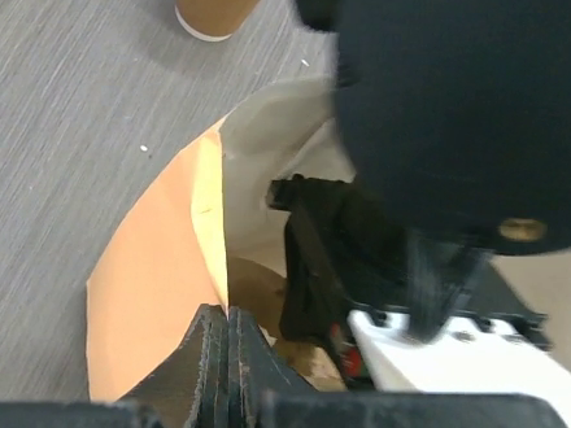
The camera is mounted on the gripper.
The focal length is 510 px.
depth of the point at (365,352)
Use cm. Just the number. 15.1
In this picture, how far from the camera is the point at (412,315) in cm? Just the number. 15.8
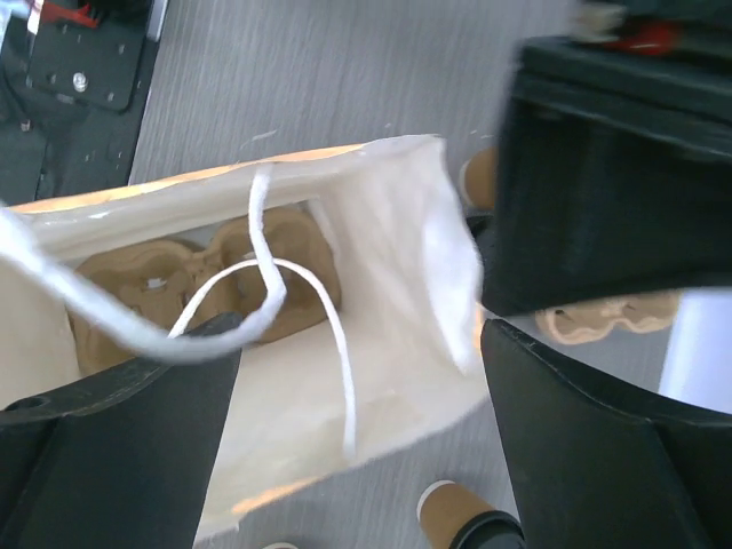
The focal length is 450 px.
depth of the point at (95,157)
Use cm. Just the number. 36.5
In this picture, how far from the camera is the point at (74,482) in cm? Just the number. 6.6
